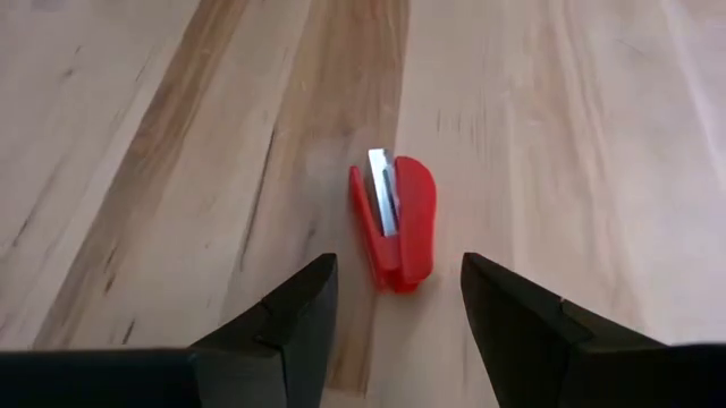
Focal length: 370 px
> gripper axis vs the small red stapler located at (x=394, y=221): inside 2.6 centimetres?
yes
